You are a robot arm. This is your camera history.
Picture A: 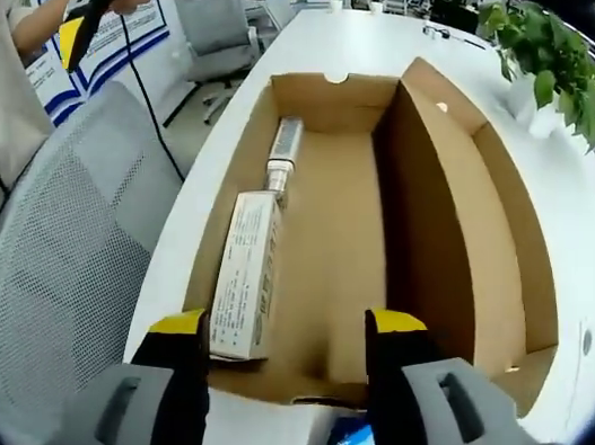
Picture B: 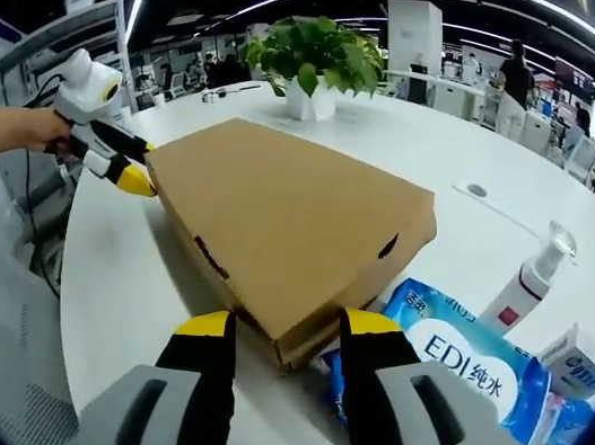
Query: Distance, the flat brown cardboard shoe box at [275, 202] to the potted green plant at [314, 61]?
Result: 0.466m
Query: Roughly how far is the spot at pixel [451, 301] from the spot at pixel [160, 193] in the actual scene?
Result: 0.270m
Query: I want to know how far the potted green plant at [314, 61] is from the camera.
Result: 0.455m
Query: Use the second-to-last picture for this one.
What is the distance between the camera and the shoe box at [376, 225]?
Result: 0.223m
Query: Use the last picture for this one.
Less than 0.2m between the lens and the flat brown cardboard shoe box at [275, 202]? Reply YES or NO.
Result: YES
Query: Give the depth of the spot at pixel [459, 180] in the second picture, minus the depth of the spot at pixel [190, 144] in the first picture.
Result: -1.146m
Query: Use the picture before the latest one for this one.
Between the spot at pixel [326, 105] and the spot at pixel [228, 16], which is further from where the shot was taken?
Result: The spot at pixel [228, 16]
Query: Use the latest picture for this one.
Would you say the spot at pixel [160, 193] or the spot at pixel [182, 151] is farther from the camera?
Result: The spot at pixel [182, 151]
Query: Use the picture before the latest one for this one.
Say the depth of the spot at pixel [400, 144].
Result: 0.227m
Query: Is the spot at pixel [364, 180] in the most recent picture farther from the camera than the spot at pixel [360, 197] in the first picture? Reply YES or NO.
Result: NO
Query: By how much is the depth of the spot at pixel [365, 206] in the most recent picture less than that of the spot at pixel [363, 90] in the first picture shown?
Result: 0.085m
